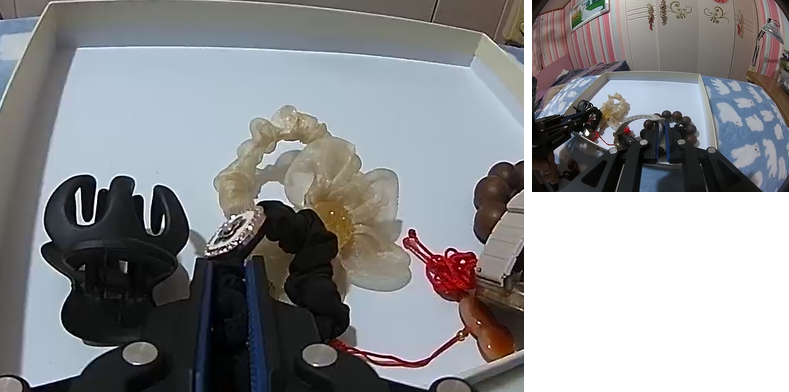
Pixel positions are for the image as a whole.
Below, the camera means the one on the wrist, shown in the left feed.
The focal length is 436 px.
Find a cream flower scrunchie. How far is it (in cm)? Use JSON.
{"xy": [318, 181], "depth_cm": 16.0}
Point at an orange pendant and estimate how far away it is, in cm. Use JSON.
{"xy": [481, 320], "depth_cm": 14.8}
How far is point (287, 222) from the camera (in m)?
0.143
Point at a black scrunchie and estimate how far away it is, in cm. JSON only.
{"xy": [306, 251], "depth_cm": 14.3}
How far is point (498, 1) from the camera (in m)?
1.054
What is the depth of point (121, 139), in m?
0.213
